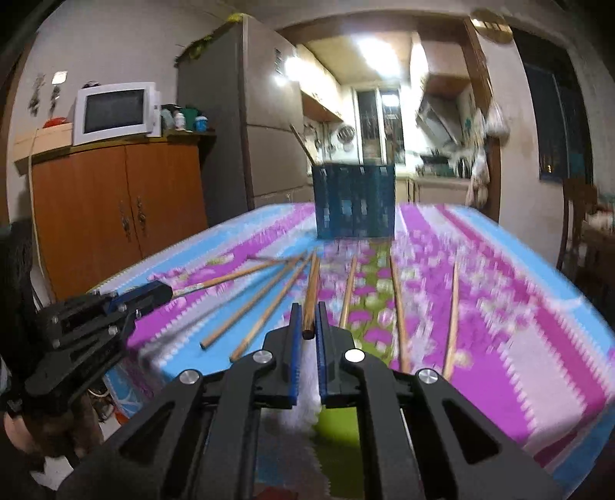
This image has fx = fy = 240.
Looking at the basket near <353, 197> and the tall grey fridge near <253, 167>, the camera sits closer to the basket.
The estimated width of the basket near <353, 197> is 5.6 in.
